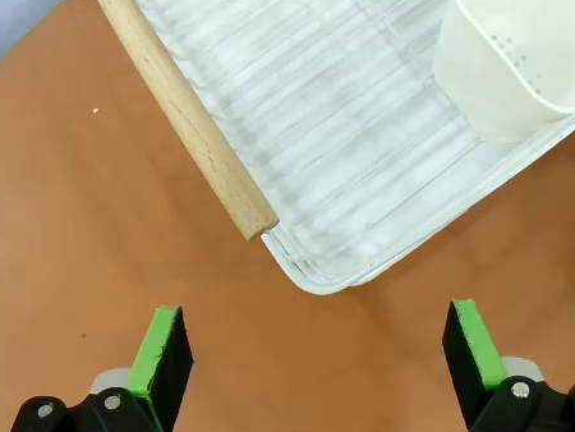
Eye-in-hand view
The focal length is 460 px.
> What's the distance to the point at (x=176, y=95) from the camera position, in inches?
6.8 inches from the camera.
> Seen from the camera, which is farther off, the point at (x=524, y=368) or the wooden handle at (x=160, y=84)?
The wooden handle at (x=160, y=84) is the more distant one.
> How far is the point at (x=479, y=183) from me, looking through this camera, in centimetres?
Estimated at 27.9 centimetres.
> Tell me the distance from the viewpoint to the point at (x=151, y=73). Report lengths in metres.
0.176 metres, roughly.
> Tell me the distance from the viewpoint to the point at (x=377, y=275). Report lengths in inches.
About 11.6 inches.
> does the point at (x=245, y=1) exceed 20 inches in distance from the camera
no
